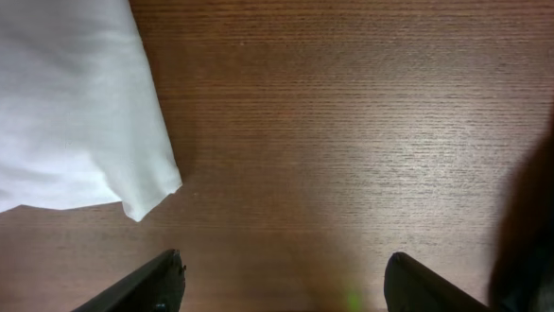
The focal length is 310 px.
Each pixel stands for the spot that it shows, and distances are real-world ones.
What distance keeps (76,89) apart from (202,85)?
0.076m

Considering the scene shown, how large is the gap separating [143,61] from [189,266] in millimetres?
166

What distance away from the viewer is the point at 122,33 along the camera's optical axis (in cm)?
16.5

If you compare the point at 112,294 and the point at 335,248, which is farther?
the point at 335,248

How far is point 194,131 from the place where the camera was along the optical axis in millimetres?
193

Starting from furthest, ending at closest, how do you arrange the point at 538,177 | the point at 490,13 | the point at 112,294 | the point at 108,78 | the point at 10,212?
the point at 10,212 → the point at 538,177 → the point at 108,78 → the point at 490,13 → the point at 112,294

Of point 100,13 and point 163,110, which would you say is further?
point 163,110

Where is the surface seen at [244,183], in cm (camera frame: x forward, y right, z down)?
(21.2, -2.2, 1.9)

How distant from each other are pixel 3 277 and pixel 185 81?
0.251 m

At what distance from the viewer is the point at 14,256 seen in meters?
0.254

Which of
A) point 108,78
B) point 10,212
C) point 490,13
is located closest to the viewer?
point 490,13

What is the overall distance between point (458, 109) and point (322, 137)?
0.083 meters

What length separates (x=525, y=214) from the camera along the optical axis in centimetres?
22.0

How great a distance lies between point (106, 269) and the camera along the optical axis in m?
0.260

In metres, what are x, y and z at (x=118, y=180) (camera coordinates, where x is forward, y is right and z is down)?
(0.210, -0.108, 0.016)

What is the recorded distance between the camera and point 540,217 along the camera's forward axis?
0.221m

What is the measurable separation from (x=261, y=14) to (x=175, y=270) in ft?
0.422

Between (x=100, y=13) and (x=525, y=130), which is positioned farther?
(x=525, y=130)

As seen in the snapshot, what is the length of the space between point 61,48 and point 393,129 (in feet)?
0.647

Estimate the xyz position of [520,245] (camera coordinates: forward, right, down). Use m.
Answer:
(0.236, 0.192, 0.070)

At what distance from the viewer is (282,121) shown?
7.40 inches

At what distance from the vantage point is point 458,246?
0.237m

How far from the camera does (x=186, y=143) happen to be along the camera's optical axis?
197 millimetres
